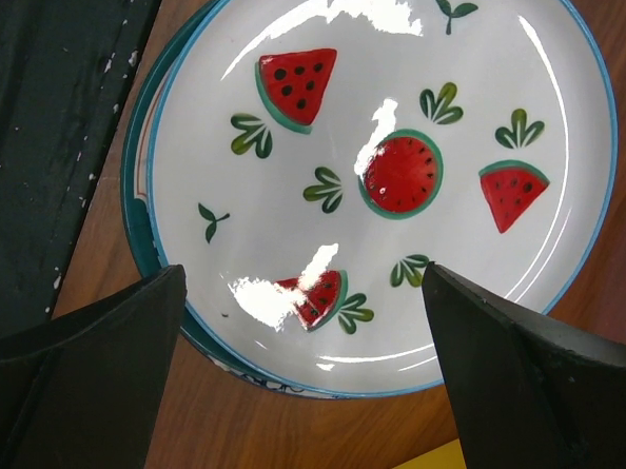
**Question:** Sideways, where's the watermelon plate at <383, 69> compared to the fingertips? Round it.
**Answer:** Lining my fingers up with the watermelon plate at <383, 69> takes a sideways move of 3 centimetres right.

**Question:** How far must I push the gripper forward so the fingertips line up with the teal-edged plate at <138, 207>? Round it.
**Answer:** For the fingertips to be even with the teal-edged plate at <138, 207>, the arm must advance 3 centimetres.

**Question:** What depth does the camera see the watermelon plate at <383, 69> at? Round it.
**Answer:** In camera coordinates, the watermelon plate at <383, 69> has a depth of 17 centimetres.

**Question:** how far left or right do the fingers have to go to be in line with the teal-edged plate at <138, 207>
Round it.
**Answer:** The left/right gap between the gripper fingers and the teal-edged plate at <138, 207> measures 7 centimetres left.

